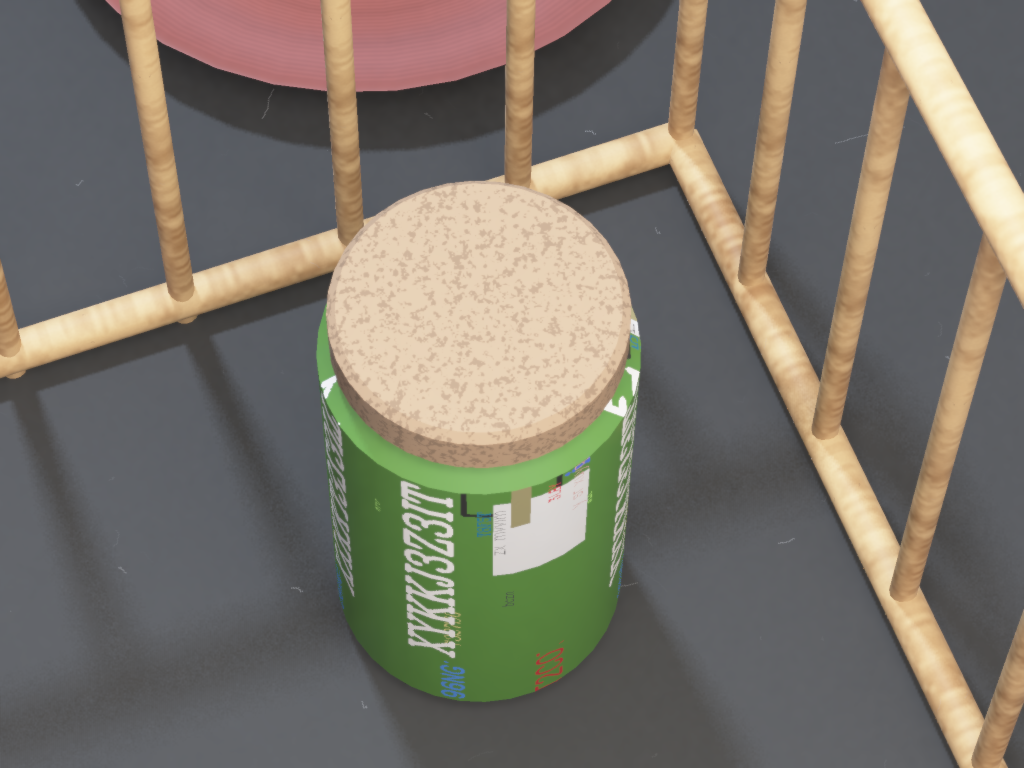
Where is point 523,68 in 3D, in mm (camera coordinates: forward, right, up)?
(830, 3, 82)

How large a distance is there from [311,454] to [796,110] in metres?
0.17

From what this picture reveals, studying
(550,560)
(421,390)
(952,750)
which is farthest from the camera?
(952,750)

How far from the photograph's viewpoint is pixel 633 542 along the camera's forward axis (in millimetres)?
845

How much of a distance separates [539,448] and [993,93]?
0.869 feet

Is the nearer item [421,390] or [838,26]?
[421,390]

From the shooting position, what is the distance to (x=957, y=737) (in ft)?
2.65

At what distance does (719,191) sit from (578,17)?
0.218ft

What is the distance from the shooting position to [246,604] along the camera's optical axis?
0.84 m

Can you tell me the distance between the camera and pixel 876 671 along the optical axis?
2.717 feet

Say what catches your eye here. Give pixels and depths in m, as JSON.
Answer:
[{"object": "jar", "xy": [478, 437], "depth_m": 0.699}]

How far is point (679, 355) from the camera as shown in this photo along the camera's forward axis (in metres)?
0.87

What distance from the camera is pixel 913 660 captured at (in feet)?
2.69

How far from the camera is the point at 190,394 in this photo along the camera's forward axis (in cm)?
86.6

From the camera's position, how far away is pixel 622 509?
77.5cm

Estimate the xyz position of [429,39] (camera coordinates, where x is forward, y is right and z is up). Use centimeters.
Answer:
(90.6, -2.3, 9.8)

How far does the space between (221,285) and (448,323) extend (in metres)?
0.17

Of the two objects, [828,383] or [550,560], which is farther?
[828,383]
